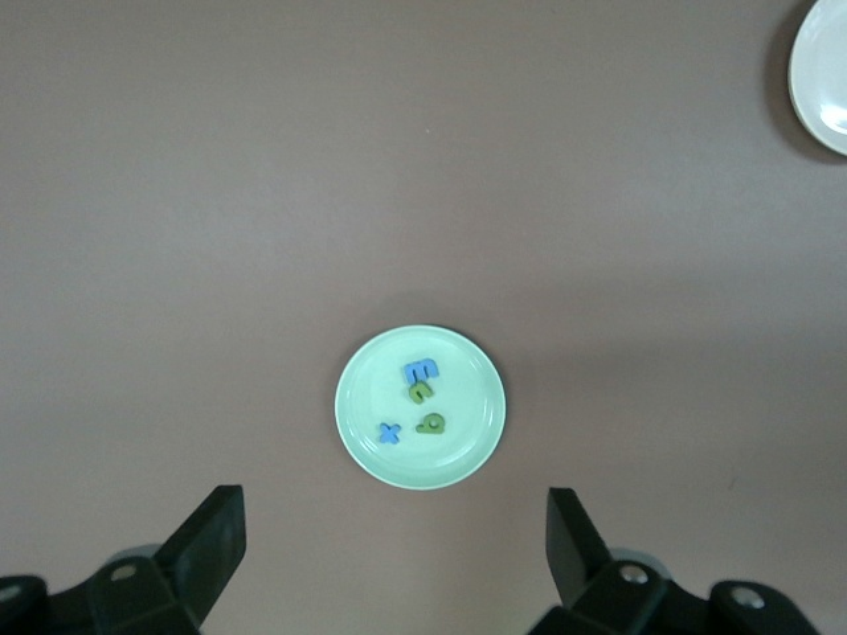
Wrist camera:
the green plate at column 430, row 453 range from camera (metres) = 0.63
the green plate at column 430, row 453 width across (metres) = 0.20
